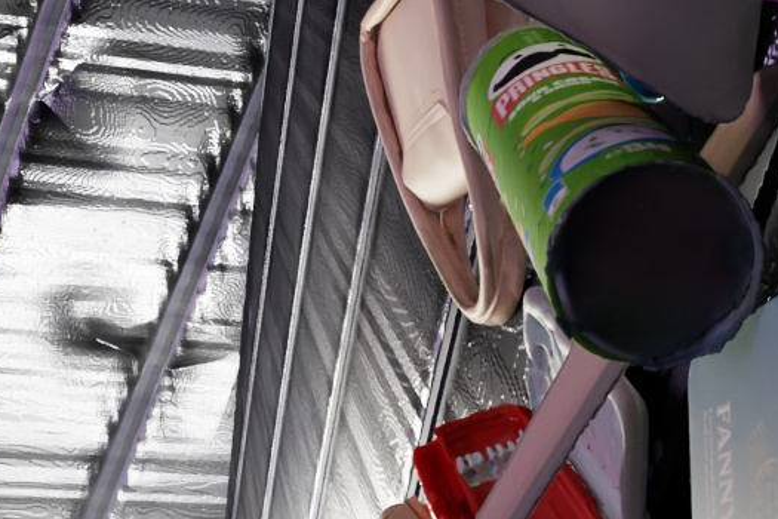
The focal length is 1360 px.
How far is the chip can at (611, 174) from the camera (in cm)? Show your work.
Edge pixels: (530, 22), (690, 361)
True size across the view: about 14.3 cm
Size in the image = sqrt((690 - 530)^2 + (361 - 22)^2) = 375 px
Distance = focal length * true size / size in the image = 1360 * 14.3 / 375 = 51.9 cm
